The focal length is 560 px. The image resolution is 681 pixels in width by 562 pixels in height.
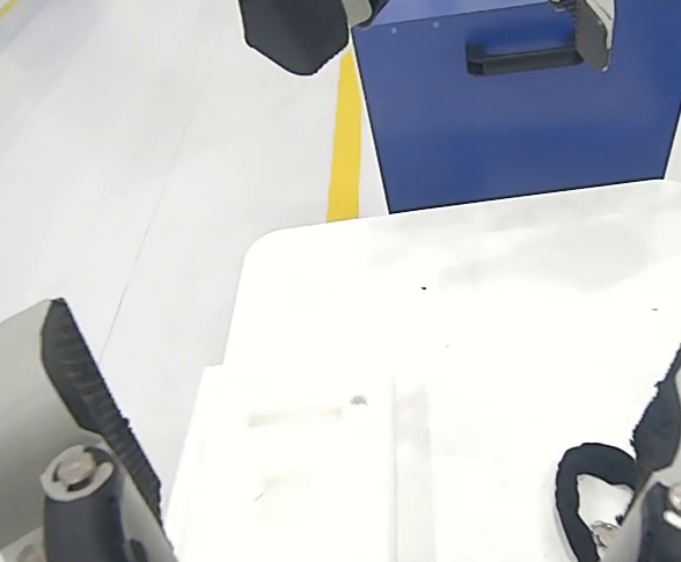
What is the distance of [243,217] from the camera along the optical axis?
1.82m

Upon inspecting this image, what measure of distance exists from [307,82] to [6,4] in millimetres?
3042

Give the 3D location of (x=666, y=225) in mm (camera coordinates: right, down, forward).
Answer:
(393, -68, 640)

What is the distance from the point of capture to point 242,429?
543mm

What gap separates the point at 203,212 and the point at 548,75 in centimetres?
140.3

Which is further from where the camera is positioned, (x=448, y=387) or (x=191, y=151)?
(x=191, y=151)

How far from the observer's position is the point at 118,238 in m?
1.89

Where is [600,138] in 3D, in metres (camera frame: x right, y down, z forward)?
(0.347, -0.191, 0.725)

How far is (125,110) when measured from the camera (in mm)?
2514

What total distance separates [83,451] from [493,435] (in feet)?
1.56

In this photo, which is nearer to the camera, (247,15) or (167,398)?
(247,15)

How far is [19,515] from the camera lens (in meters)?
0.09

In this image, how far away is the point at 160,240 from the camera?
1834 mm

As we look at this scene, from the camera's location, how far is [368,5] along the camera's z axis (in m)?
0.25

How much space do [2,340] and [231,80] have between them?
2.56m

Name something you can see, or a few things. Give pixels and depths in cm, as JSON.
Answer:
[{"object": "blue cabinet", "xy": [529, 103], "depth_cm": 70.2}]

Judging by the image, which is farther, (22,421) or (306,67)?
(306,67)

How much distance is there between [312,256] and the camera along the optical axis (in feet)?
2.43
